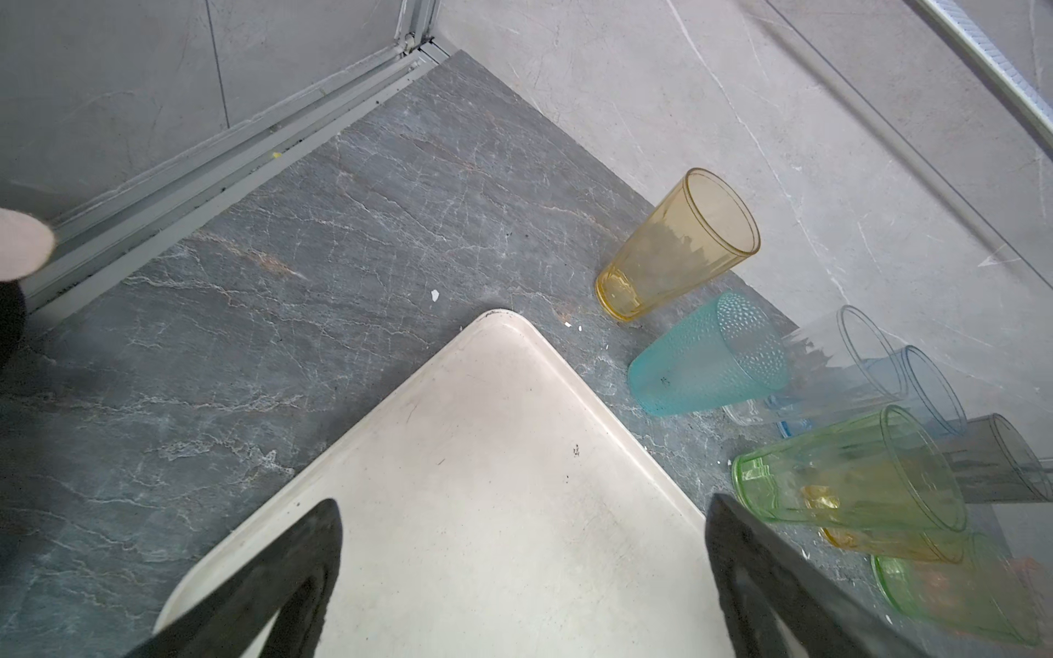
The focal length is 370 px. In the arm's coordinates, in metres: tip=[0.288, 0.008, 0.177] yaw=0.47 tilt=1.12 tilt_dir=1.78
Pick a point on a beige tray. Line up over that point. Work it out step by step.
Beige tray: at (524, 542)
Going straight down, the gripper lands at: (398, 553)
Offset right in the picture: about 0.082 m
Offset up in the picture: about 0.007 m
Picture right, in the arm's axes = (cos(yaw), sin(yaw)) = (cos(0.47), sin(0.47)) = (0.892, 0.453)
Picture up, in the arm's axes = (-sin(yaw), cos(yaw)) = (-0.453, 0.892)
Move = offset right * picture right + offset up * picture up = 0.082 * (0.892, 0.453) + 0.007 * (-0.453, 0.892) = (0.070, 0.043) m
Target = tip + move = (0.288, 0.008) + (0.070, 0.043) = (0.358, 0.051) m
Length of the move = sqrt(0.070^2 + 0.043^2) = 0.082 m
Already lined up (within 0.02 m)? 0.082 >= 0.02, so no
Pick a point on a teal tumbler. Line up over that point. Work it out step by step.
Teal tumbler: at (714, 364)
Going straight down, the gripper lands at: (398, 553)
Offset right in the picture: about 0.191 m
Offset up in the picture: about 0.111 m
Picture right, in the arm's axes = (cos(yaw), sin(yaw)) = (cos(0.47), sin(0.47)) = (0.892, 0.453)
Picture up, in the arm's axes = (-sin(yaw), cos(yaw)) = (-0.453, 0.892)
Move = offset right * picture right + offset up * picture up = 0.191 * (0.892, 0.453) + 0.111 * (-0.453, 0.892) = (0.120, 0.186) m
Target = tip + move = (0.288, 0.008) + (0.120, 0.186) = (0.408, 0.194) m
Length of the move = sqrt(0.120^2 + 0.186^2) = 0.221 m
Already lined up (within 0.02 m)? 0.221 >= 0.02, so no
